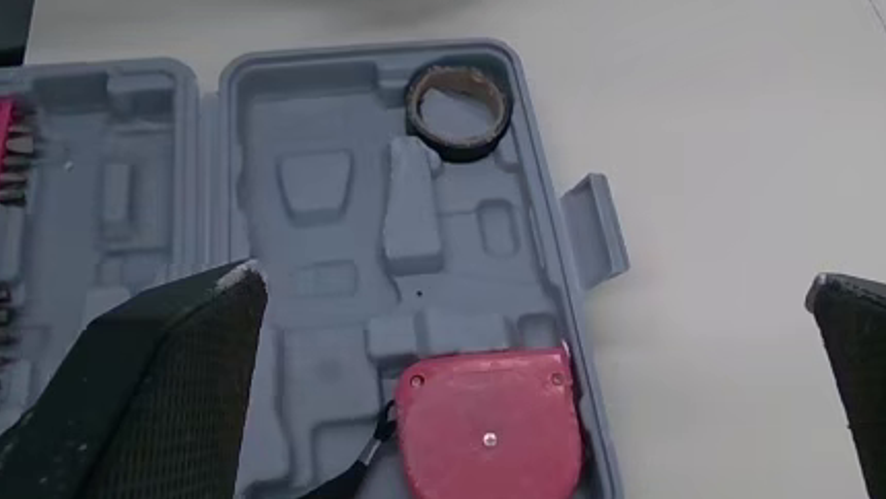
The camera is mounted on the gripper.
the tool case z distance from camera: 11.1 inches
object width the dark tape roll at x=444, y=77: 1.6 inches
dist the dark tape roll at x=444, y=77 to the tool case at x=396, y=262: 3.3 inches
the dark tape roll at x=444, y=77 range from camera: 12.7 inches
